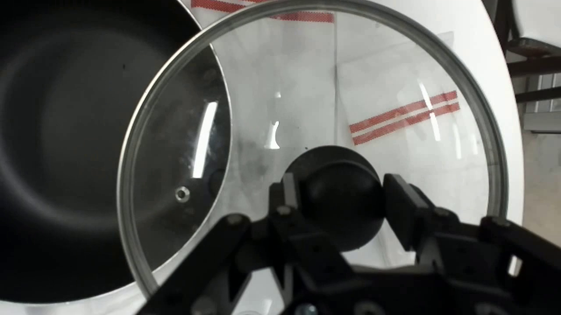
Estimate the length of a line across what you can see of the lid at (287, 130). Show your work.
Real span ≈ 23.7 cm
Edge pixels: (119, 168), (478, 87)
Span in pixels = √((478 - 119)² + (168 - 87)²) = 368 px
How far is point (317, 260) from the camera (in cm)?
9.2
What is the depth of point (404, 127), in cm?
37.6
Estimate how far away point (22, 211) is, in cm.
29.8
